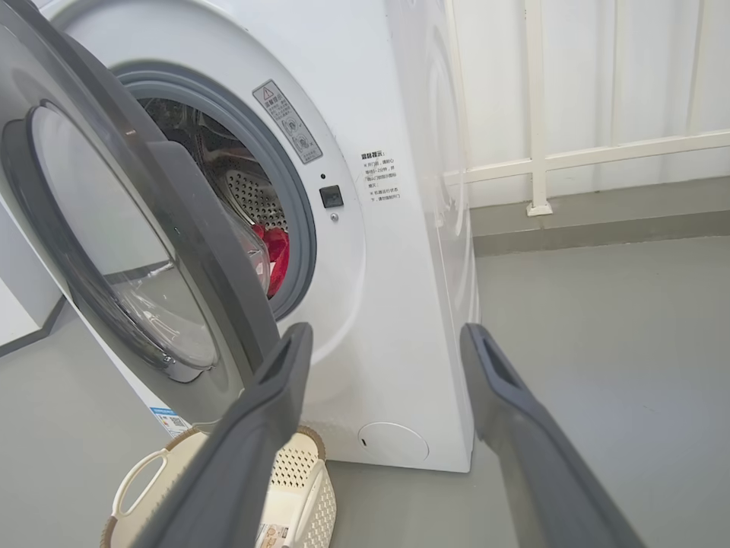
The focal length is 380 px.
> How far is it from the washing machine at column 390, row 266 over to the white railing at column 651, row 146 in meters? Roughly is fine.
0.92
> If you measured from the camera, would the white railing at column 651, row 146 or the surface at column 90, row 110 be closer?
surface at column 90, row 110
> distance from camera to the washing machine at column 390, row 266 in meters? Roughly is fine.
0.37
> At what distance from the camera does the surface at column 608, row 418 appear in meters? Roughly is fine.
0.55
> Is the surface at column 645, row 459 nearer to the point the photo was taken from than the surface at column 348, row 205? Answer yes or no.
no
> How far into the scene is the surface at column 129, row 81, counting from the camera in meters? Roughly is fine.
0.36
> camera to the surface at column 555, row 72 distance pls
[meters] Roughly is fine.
0.90
